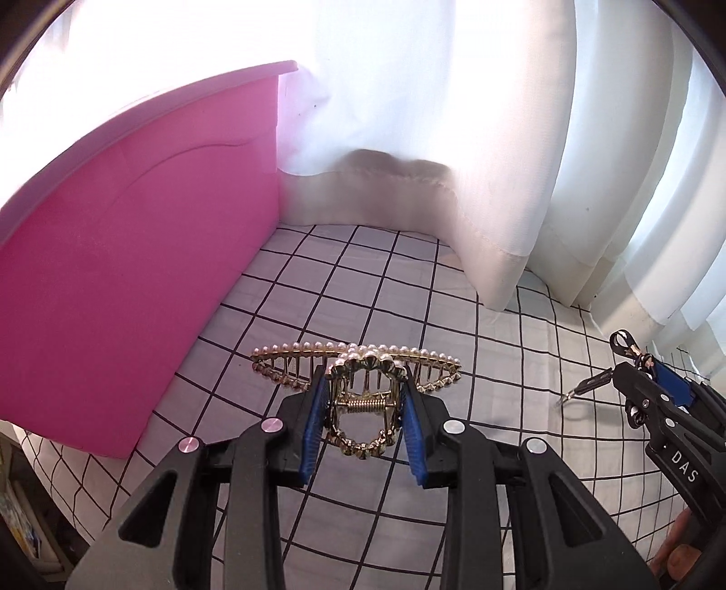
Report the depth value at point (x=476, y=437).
7.1 cm

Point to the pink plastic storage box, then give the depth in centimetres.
(x=127, y=254), 10.8 cm

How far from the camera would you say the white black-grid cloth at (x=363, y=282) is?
25.7 cm

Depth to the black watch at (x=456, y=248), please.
This photo doesn't show any black watch.

